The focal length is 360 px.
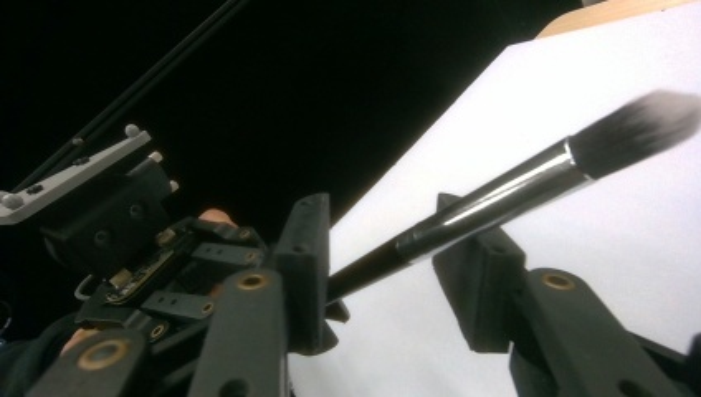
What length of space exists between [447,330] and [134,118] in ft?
3.061

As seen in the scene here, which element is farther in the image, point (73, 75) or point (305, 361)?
point (73, 75)

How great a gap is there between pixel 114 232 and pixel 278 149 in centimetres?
83.8

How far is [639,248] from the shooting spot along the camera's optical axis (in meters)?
0.201

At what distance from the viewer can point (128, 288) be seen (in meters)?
0.167

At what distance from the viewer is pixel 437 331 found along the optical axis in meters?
0.250

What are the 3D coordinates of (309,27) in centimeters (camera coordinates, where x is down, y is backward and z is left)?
(-44.1, -91.5, 10.0)

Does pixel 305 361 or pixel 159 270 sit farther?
pixel 305 361

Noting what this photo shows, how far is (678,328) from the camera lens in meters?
0.166

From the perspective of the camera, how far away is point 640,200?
220mm

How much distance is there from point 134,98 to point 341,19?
553mm

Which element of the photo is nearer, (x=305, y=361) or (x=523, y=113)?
(x=305, y=361)

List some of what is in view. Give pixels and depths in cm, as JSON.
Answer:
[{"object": "brush", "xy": [498, 199], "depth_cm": 5.9}]

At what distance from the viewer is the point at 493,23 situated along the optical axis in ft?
3.355

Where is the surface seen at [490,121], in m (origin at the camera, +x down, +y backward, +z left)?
(-0.087, -0.398, -0.157)

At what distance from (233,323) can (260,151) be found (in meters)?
0.960

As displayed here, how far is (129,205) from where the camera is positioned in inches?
7.00

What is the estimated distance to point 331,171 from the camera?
1.044 metres
